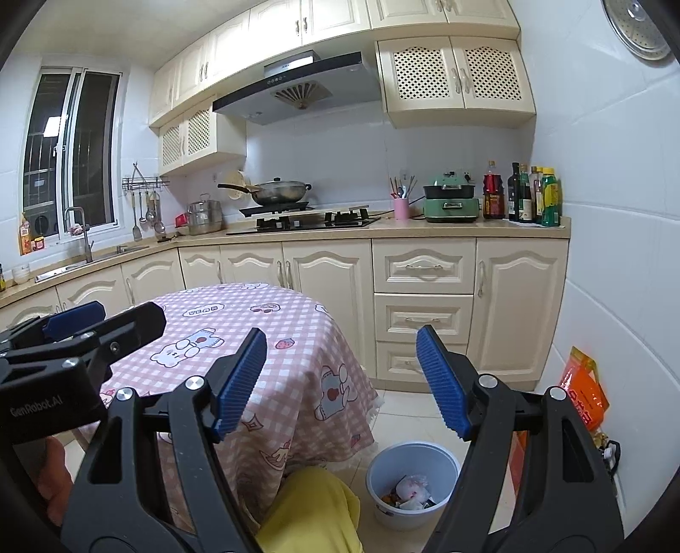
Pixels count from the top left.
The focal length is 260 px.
Along the camera's viewing axis, the spot at pixel (359, 112) is 141 cm out.
The z-distance from the camera to the spot at pixel (492, 365) is 95 cm.
In the depth comparison of the spot at pixel (386, 89) and the spot at pixel (475, 420), the closer one is the spot at pixel (475, 420).
The distance from the camera to the spot at pixel (400, 245) is 97 cm.
The picture puts the spot at pixel (201, 141) at a depth of 148 cm.
Looking through the camera, the spot at pixel (190, 165) is about 165 cm away.
